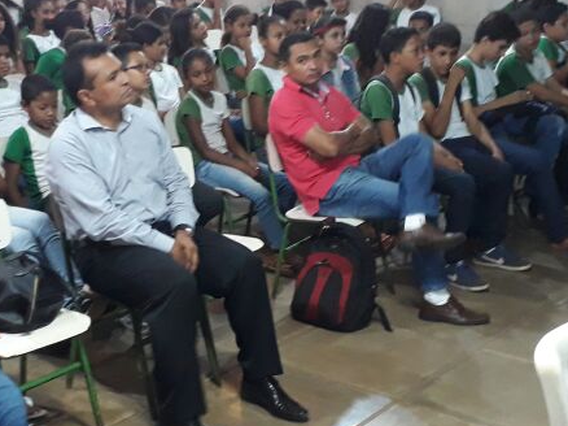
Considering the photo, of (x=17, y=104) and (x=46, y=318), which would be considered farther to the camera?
(x=17, y=104)

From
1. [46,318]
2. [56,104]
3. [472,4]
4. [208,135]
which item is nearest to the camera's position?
[46,318]

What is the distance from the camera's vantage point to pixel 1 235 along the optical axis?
338cm

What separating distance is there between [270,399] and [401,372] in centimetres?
64

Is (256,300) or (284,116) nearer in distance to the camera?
(256,300)

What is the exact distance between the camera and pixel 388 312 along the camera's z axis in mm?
4502

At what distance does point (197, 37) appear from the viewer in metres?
6.27

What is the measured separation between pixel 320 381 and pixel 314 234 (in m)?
0.83

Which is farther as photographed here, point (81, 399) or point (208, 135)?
point (208, 135)

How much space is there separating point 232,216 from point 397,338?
1.81 meters

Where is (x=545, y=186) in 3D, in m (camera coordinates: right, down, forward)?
(1.31, -0.13, 5.30)

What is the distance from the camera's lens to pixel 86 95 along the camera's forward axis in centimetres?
336

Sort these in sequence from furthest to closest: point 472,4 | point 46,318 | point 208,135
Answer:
point 472,4 → point 208,135 → point 46,318

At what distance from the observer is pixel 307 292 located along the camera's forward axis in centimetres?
426

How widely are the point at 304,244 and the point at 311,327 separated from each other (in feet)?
1.18

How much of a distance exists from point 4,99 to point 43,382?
1965 mm

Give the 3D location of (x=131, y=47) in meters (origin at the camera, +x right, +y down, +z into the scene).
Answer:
(-0.68, -0.74, 4.51)

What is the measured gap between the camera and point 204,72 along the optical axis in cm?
508

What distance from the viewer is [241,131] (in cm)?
569

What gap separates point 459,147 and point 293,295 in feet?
4.14

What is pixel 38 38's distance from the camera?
688 cm

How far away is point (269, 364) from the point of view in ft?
11.4

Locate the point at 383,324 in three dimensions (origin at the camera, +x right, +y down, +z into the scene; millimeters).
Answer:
(410, 465, 4325)
